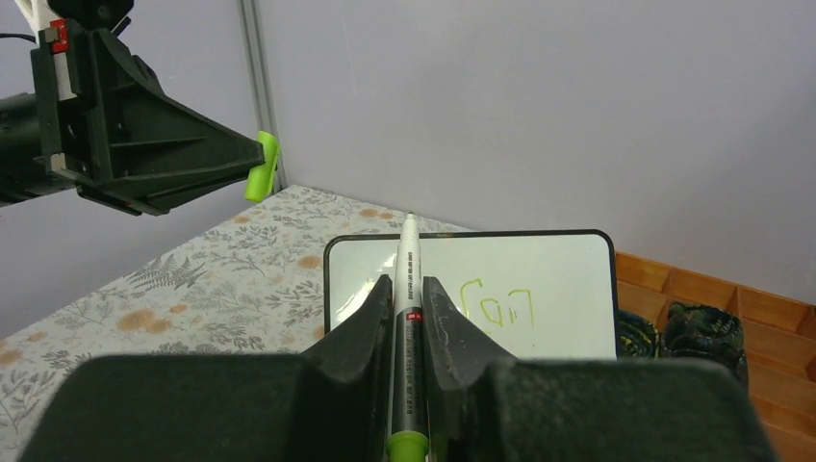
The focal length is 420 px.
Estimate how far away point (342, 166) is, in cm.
90.4
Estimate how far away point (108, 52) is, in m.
0.236
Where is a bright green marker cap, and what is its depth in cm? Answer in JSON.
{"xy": [262, 173], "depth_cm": 24.2}
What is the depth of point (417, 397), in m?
0.105
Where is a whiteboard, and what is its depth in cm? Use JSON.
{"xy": [528, 281], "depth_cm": 42.3}
